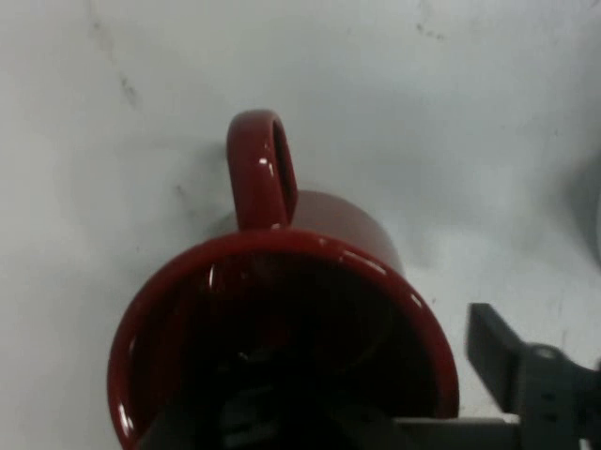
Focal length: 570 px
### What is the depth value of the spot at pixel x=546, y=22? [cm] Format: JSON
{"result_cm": 20.3}

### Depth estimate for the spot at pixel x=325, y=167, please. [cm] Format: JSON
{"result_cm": 22.1}

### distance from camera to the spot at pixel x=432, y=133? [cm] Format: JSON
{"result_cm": 21.5}

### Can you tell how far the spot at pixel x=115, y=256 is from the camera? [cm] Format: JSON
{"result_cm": 23.7}

